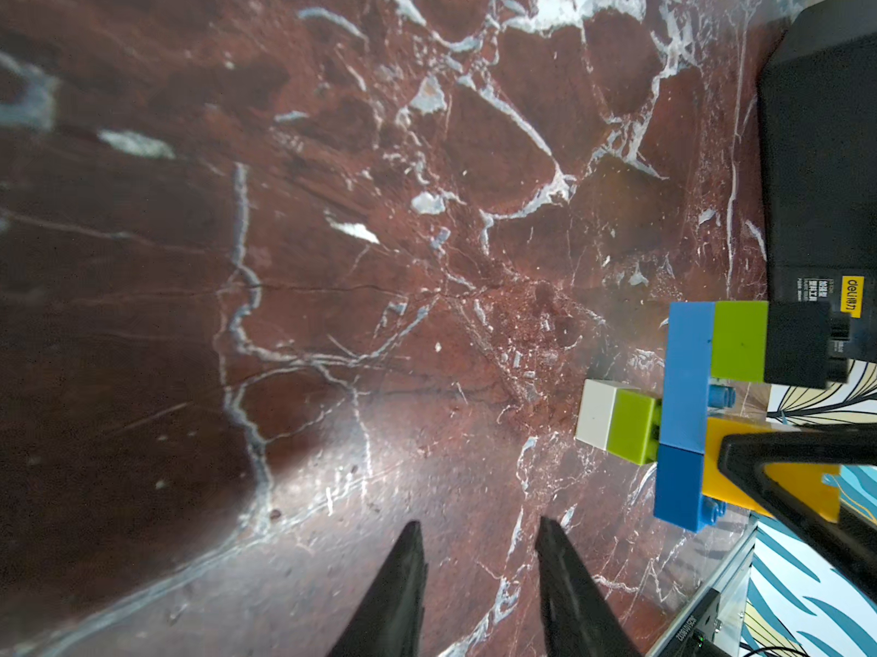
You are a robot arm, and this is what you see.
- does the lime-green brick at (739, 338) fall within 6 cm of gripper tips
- nope
